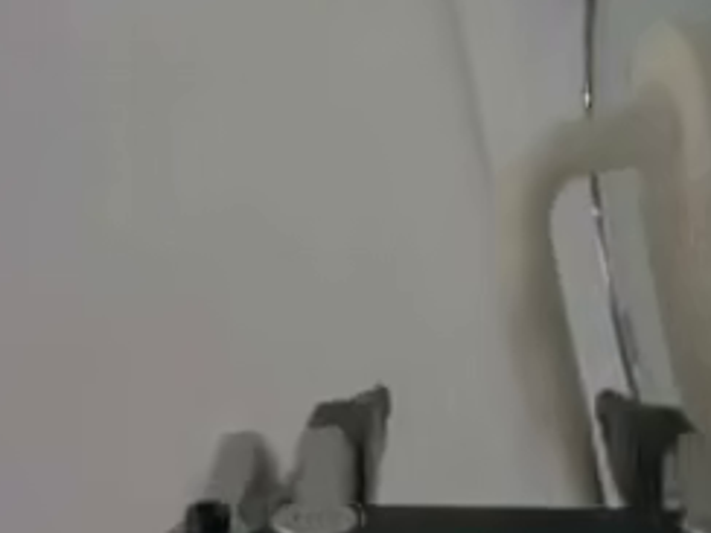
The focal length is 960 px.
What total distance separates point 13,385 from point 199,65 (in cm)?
20.4

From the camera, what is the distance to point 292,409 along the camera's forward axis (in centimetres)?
56.2

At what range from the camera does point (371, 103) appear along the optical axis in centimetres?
54.4

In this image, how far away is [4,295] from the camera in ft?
1.821

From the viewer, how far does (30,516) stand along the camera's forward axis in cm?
55.7

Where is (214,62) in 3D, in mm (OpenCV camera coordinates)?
(-79, -116, 545)

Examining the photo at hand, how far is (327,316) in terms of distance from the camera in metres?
0.563

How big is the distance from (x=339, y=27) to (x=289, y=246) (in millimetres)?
127

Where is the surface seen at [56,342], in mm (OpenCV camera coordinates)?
(-164, 40, 557)

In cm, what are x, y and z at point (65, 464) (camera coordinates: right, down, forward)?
(-15.7, 10.7, 55.8)

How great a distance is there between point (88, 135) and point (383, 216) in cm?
17.1

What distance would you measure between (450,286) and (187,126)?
174mm

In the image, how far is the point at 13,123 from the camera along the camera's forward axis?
55.4 cm

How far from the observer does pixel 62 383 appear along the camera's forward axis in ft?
1.828

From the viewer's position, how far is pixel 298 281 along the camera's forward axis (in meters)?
0.556

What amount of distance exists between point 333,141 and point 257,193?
0.171ft

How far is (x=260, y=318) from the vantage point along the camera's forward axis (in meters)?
0.562

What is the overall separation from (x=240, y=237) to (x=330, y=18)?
13.4 centimetres
